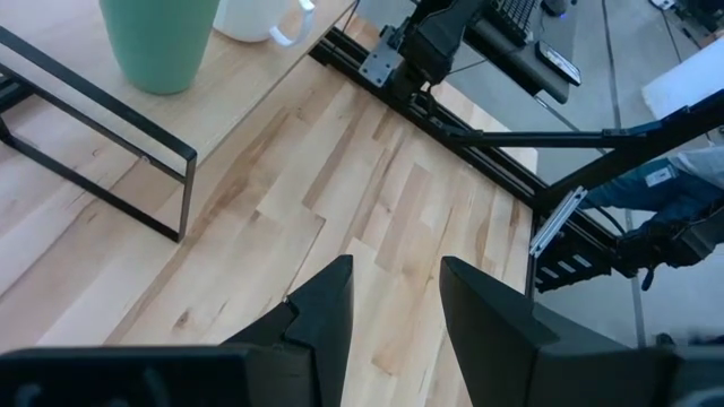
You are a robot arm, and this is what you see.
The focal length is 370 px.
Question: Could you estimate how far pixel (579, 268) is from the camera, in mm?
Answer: About 826mm

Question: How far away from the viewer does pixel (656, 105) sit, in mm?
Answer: About 3167mm

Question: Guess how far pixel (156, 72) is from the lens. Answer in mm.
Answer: About 292mm

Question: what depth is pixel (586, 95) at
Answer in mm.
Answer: About 2678mm

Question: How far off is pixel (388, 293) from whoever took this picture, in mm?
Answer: About 513mm

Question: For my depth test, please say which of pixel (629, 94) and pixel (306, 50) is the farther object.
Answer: Pixel (629, 94)

